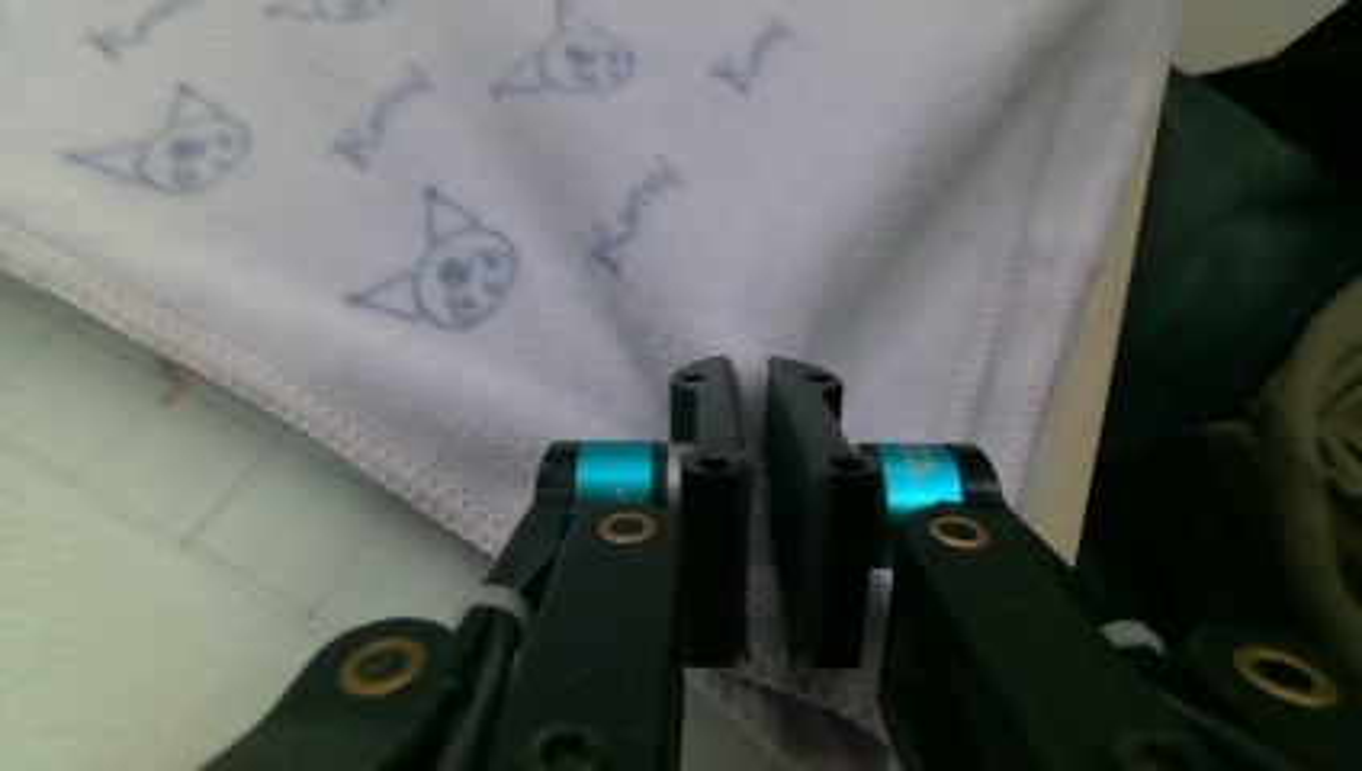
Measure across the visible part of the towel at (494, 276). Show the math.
True size ≈ 18.5 cm
Opposite edges: (24, 276), (1087, 276)
Apparent size = 1087 - 24 = 1063 px
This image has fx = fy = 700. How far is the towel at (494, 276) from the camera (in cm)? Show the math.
Distance = focal length · true size / apparent size = 700 · 18.5 / 1063 = 12.2 cm
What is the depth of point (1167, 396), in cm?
26.0
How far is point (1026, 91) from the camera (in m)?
0.172
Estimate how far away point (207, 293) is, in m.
0.104
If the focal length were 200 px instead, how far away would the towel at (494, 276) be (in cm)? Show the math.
Distance = focal length · true size / apparent size = 200 · 18.5 / 1063 = 3.5 cm
